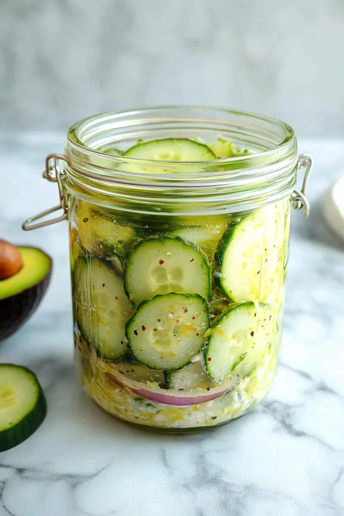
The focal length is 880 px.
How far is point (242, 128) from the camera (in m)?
0.47
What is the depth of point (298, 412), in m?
0.45
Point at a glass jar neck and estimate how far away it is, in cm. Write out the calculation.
Position in the image: (183, 176)
Endpoints: (67, 156), (296, 162)
Apparent size = sqrt((296 - 67)^2 + (162 - 156)^2) = 229 px
Physical size ≈ 10.2 cm
Depth = focal length * physical size / apparent size = 880 * 10.2 / 229 = 39.2 cm
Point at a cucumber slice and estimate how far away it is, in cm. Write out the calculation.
Position in the image: (101, 306)
Endpoints: (90, 257), (113, 359)
Apparent size = sqrt((113 - 90)^2 + (359 - 257)^2) = 105 px
Physical size ≈ 4.8 cm
Depth = focal length * physical size / apparent size = 880 * 4.8 / 105 = 40.2 cm
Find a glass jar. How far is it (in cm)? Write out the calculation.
Position in the image: (178, 262)
Endpoints: (175, 429), (180, 106)
Apparent size = sqrt((180 - 175)^2 + (429 - 106)^2) = 323 px
Physical size ≈ 14.5 cm
Depth = focal length * physical size / apparent size = 880 * 14.5 / 323 = 39.5 cm
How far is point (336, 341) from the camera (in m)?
0.51
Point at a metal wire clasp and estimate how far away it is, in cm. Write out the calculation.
Position in the image: (55, 178)
Endpoints: (43, 226), (61, 154)
Apparent size = sqrt((61 - 43)^2 + (226 - 154)^2) = 74 px
Physical size ≈ 3.6 cm
Depth = focal length * physical size / apparent size = 880 * 3.6 / 74 = 42.8 cm
